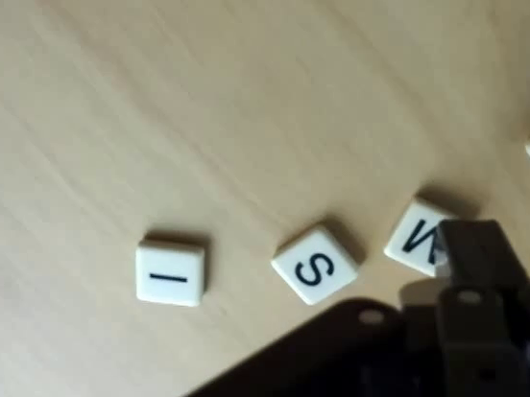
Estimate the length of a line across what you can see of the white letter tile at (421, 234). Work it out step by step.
Physical span ~ 1.9 cm
Opposite edges: (407, 266), (436, 204)
Span in the image = sqrt((436 - 407)**2 + (266 - 204)**2) = 68 px
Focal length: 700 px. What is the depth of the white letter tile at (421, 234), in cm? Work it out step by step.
Depth = focal length * physical span / span in the image = 700 * 1.9 / 68 = 19.6 cm
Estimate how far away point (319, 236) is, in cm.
18.9
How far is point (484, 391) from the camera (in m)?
0.094
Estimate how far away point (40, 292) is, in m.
0.208
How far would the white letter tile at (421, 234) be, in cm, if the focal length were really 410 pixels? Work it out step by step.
Depth = focal length * physical span / span in the image = 410 * 1.9 / 68 = 11.5 cm
